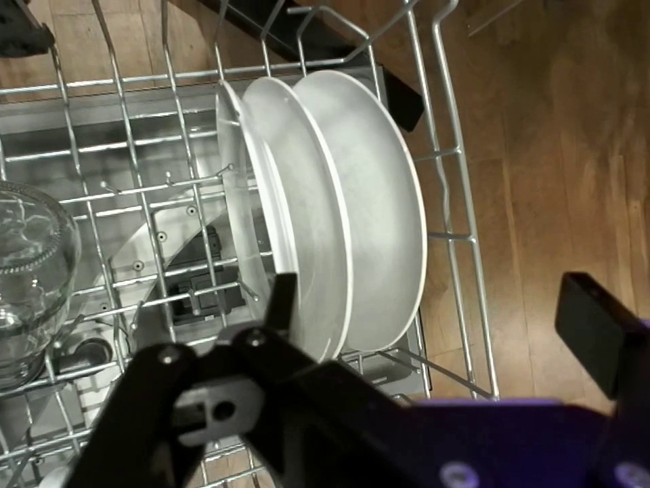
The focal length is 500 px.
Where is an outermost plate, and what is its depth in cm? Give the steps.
Position in the image: (374, 211)
Opposite edges: (344, 74), (396, 342)
Apparent size = √((396 - 344)² + (342 - 74)²) = 273 px
Physical size ≈ 17.1 cm
Depth = focal length × physical size / apparent size = 500 × 17.1 / 273 = 31.3 cm
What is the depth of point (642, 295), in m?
1.33
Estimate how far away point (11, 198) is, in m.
0.27
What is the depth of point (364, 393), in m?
0.09
